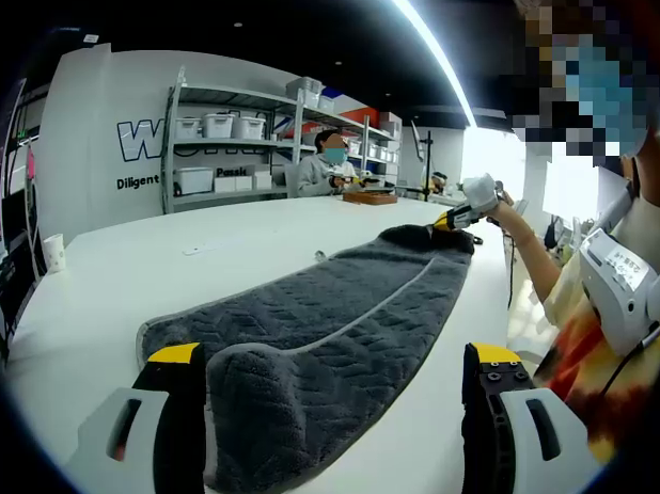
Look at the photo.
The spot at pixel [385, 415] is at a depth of 0.5ft.
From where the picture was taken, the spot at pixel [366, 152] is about 12.4ft away.
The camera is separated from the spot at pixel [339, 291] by 1.1ft.
